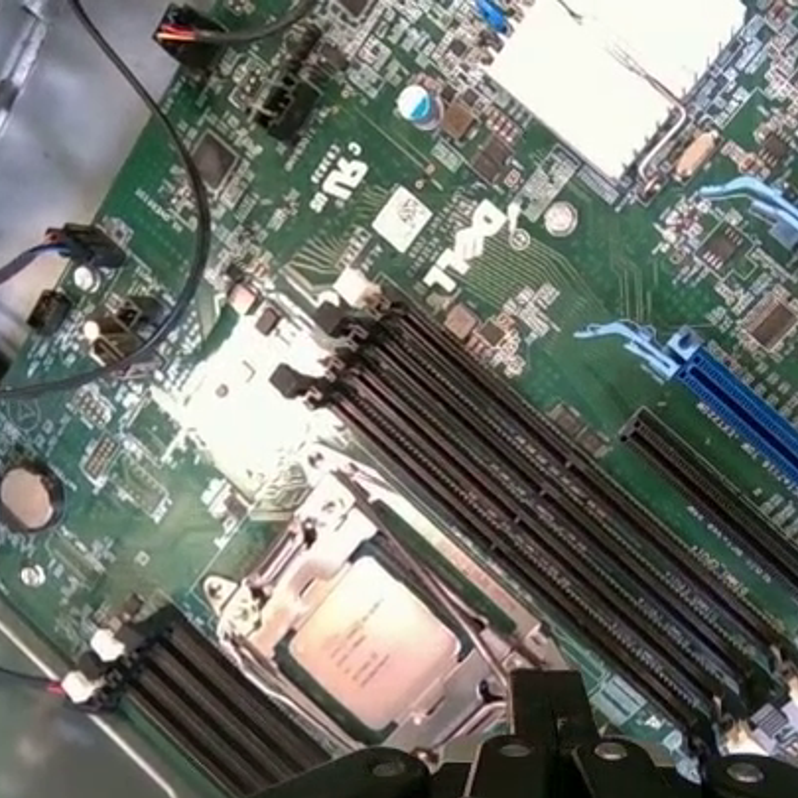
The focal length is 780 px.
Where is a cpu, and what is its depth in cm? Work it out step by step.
Pixel: (373, 639)
Opposite edges: (320, 606), (424, 696)
Span in pixels = sqrt((424 - 320)^2 + (696 - 606)^2) = 138 px
Real span: about 4.0 cm
Distance = focal length * real span / span in pixels = 780 * 4.0 / 138 = 22.6 cm
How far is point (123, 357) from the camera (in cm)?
20.7
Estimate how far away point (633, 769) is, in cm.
10.6
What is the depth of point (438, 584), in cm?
21.6
